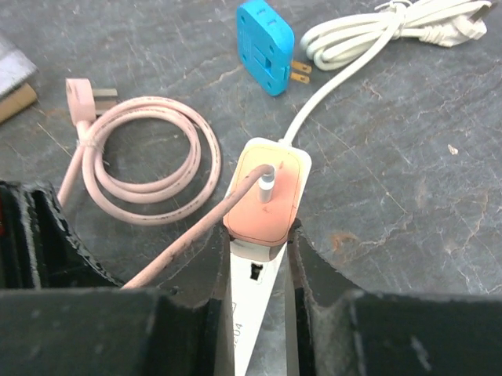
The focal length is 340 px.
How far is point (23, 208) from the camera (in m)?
0.12
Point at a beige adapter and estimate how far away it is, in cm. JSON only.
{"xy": [257, 221], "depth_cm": 13.2}
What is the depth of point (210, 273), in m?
0.10
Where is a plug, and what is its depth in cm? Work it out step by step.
Pixel: (86, 107)
Endpoints: (67, 101), (117, 101)
Apparent size = 117 - 67 = 50 px
Real size ≈ 4.0 cm
Distance from the camera = focal length · real size / apparent size = 340 · 4.0 / 50 = 27.2 cm
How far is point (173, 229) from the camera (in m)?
0.25
